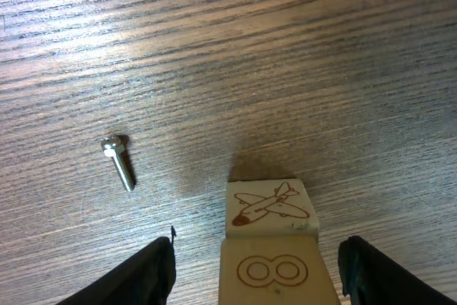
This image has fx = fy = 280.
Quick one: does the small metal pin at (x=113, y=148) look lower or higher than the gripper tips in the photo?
The small metal pin at (x=113, y=148) is higher in the photo.
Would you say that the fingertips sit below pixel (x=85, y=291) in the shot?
No.
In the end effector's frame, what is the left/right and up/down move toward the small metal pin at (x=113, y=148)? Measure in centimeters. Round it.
It's 5 cm to the left and 3 cm up.
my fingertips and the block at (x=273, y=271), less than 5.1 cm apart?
Yes
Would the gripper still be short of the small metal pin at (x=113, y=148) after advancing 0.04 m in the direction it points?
No
